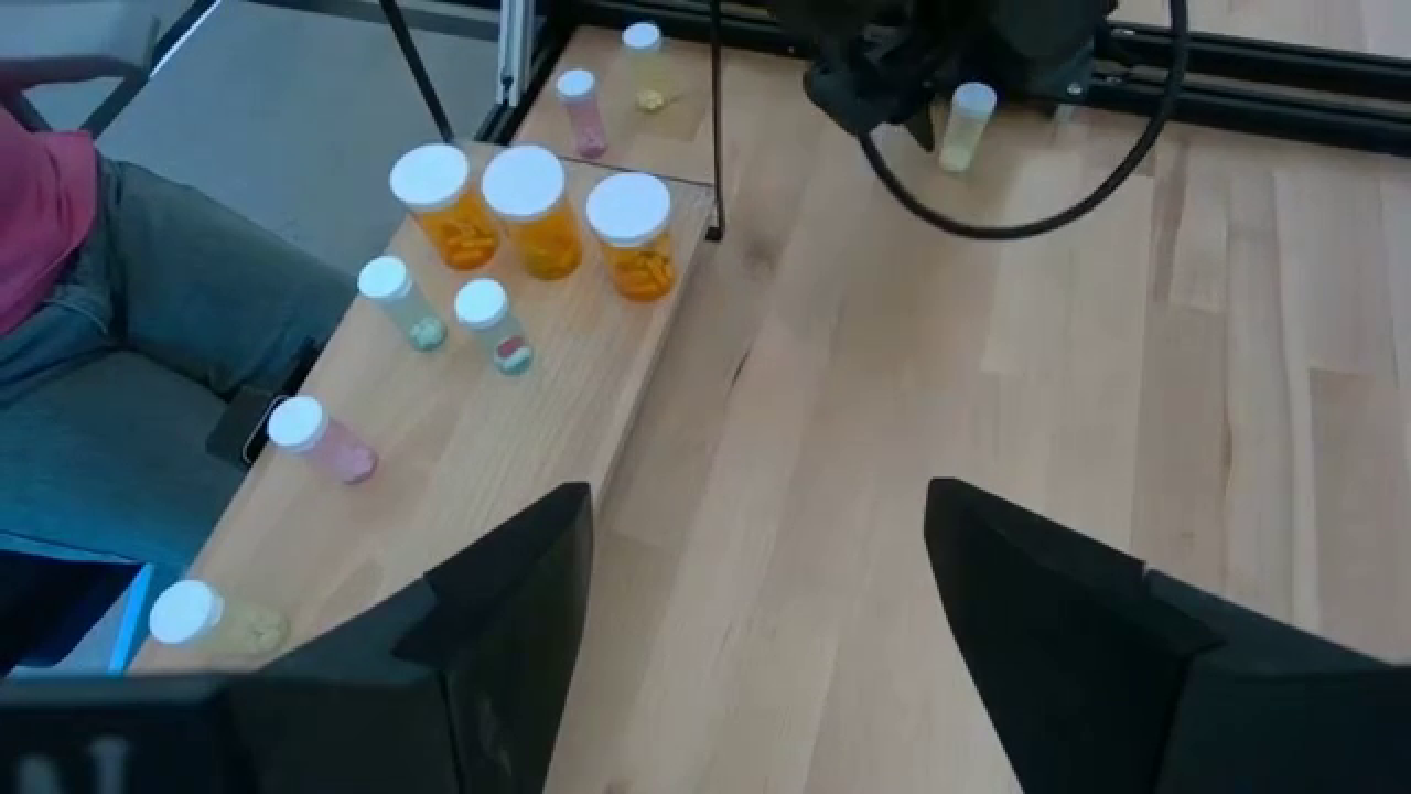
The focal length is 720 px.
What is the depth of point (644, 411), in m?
0.451
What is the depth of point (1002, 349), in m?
0.452
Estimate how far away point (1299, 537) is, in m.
0.386
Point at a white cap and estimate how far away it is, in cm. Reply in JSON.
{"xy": [629, 199], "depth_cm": 38.4}
